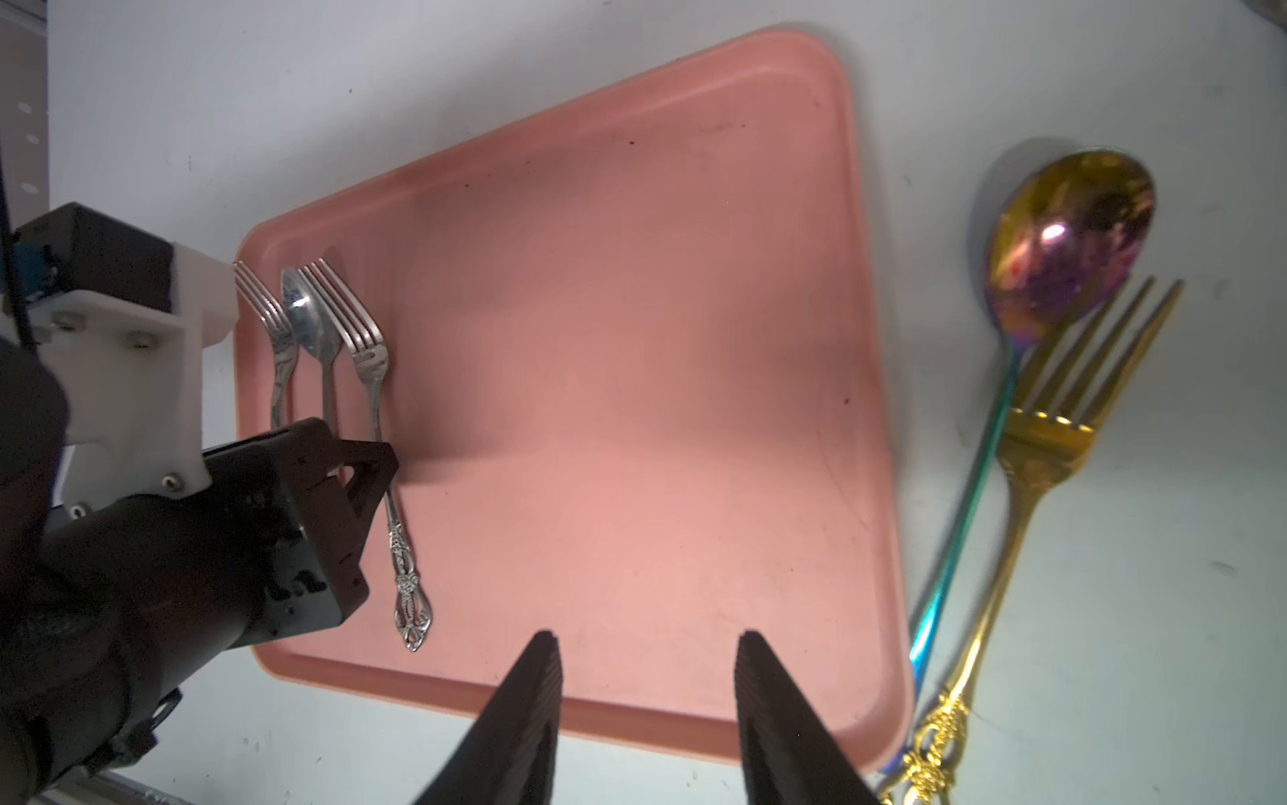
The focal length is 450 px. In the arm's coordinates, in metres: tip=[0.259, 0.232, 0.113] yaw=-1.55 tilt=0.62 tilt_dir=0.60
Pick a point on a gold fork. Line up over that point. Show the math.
Gold fork: at (1044, 447)
Going straight down, the gripper lands at: (737, 538)
Gap right in the image: about 0.104 m
Gap up in the image: about 0.038 m
Image right, in the arm's axes = (cos(yaw), sin(yaw)) = (cos(-1.55), sin(-1.55)) = (0.021, -1.000)
Image up, in the arm's axes = (-sin(yaw), cos(yaw)) = (1.000, 0.021)
Move = gap right * image right + gap up * image up = 0.104 * (0.021, -1.000) + 0.038 * (1.000, 0.021) = (0.040, -0.103) m
Target = tip + move = (0.259, 0.232) + (0.040, -0.103) = (0.299, 0.129) m
Distance to move = sqrt(0.040^2 + (-0.103)^2) = 0.110 m
Already lined up (within 0.02 m)? 0.110 >= 0.02, so no
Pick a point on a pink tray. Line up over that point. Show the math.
Pink tray: at (628, 333)
Going straight down, the gripper lands at: (737, 538)
Gap right in the image: about -0.049 m
Gap up in the image: about 0.084 m
Image right, in the arm's axes = (cos(yaw), sin(yaw)) = (cos(-1.55), sin(-1.55)) = (0.021, -1.000)
Image up, in the arm's axes = (-sin(yaw), cos(yaw)) = (1.000, 0.021)
Move = gap right * image right + gap up * image up = -0.049 * (0.021, -1.000) + 0.084 * (1.000, 0.021) = (0.083, 0.051) m
Target = tip + move = (0.259, 0.232) + (0.083, 0.051) = (0.342, 0.283) m
Distance to move = sqrt(0.083^2 + 0.051^2) = 0.097 m
Already lined up (within 0.02 m)? 0.097 >= 0.02, so no
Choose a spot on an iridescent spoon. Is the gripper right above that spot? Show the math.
Iridescent spoon: at (1074, 229)
Going straight down, the gripper lands at: (737, 538)
Gap right in the image: about 0.107 m
Gap up in the image: about 0.102 m
Image right, in the arm's axes = (cos(yaw), sin(yaw)) = (cos(-1.55), sin(-1.55)) = (0.021, -1.000)
Image up, in the arm's axes = (-sin(yaw), cos(yaw)) = (1.000, 0.021)
Move = gap right * image right + gap up * image up = 0.107 * (0.021, -1.000) + 0.102 * (1.000, 0.021) = (0.104, -0.105) m
Target = tip + move = (0.259, 0.232) + (0.104, -0.105) = (0.363, 0.127) m
Distance to move = sqrt(0.104^2 + (-0.105)^2) = 0.148 m
Lined up (within 0.02 m)? 0.148 >= 0.02, so no
